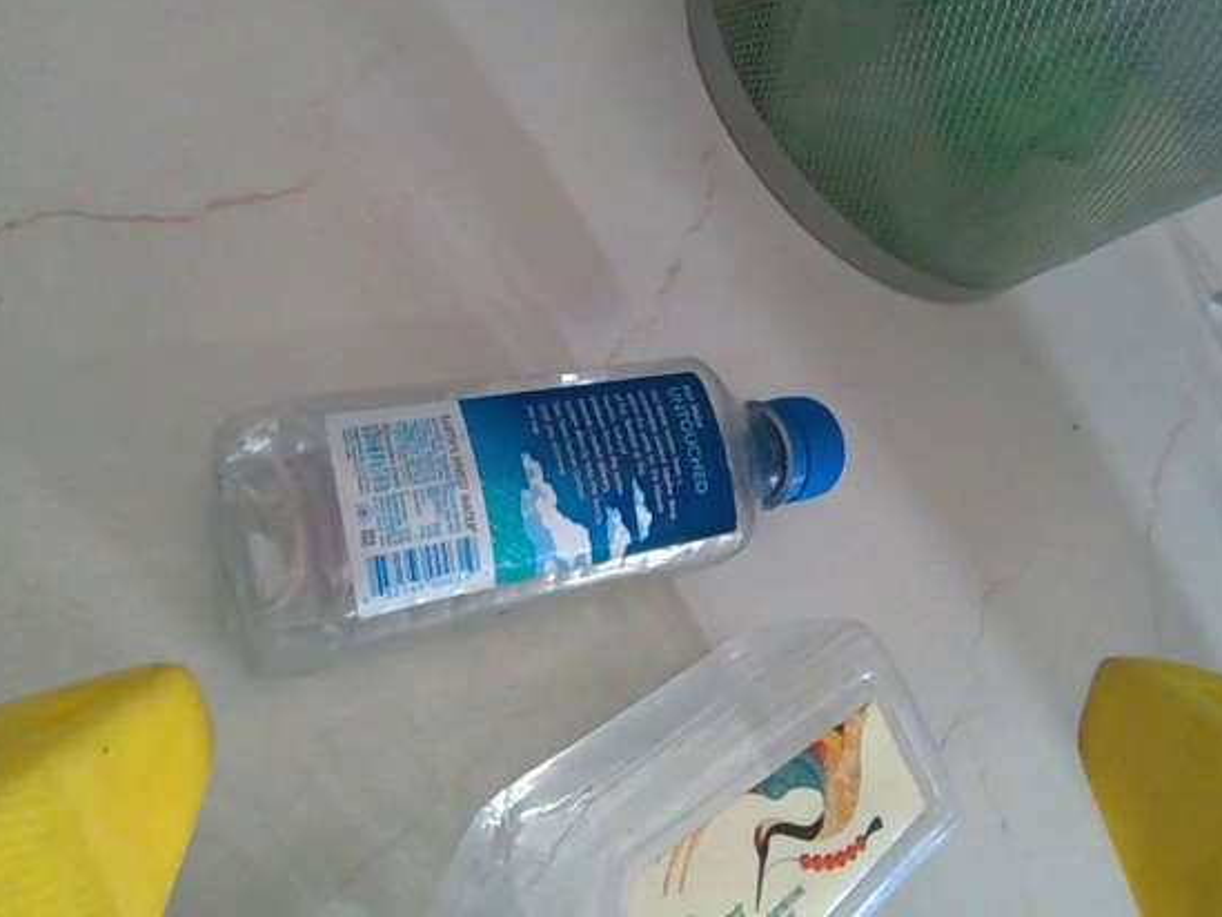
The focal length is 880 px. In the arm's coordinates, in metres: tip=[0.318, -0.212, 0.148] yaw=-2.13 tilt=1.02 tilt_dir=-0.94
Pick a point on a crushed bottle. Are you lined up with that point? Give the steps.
Crushed bottle: at (740, 806)
Where the gripper would land if lowered straight down: (341, 767)
Error right in the image: about 0.066 m
Error up in the image: about -0.009 m
Image right, in the arm's axes = (cos(yaw), sin(yaw)) = (cos(-2.13), sin(-2.13)) = (-0.531, -0.848)
Image up, in the arm's axes = (-sin(yaw), cos(yaw)) = (0.848, -0.531)
Move = error right * image right + error up * image up = 0.066 * (-0.531, -0.848) + (-0.009) * (0.848, -0.531) = (-0.043, -0.051) m
Target = tip + move = (0.318, -0.212) + (-0.043, -0.051) = (0.275, -0.263) m
Length of the move = sqrt((-0.043)^2 + (-0.051)^2) = 0.067 m
Lined up (within 0.02 m)? 0.067 >= 0.02, so no
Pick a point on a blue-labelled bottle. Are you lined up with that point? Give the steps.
Blue-labelled bottle: at (517, 506)
Where the gripper would land if lowered straight down: (341, 767)
Error right in the image: about 0.017 m
Error up in the image: about 0.048 m
Image right, in the arm's axes = (cos(yaw), sin(yaw)) = (cos(-2.13), sin(-2.13)) = (-0.531, -0.848)
Image up, in the arm's axes = (-sin(yaw), cos(yaw)) = (0.848, -0.531)
Move = error right * image right + error up * image up = 0.017 * (-0.531, -0.848) + 0.048 * (0.848, -0.531) = (0.032, -0.040) m
Target = tip + move = (0.318, -0.212) + (0.032, -0.040) = (0.350, -0.252) m
Length of the move = sqrt(0.032^2 + (-0.040)^2) = 0.051 m
Lined up (within 0.02 m)? 0.051 >= 0.02, so no
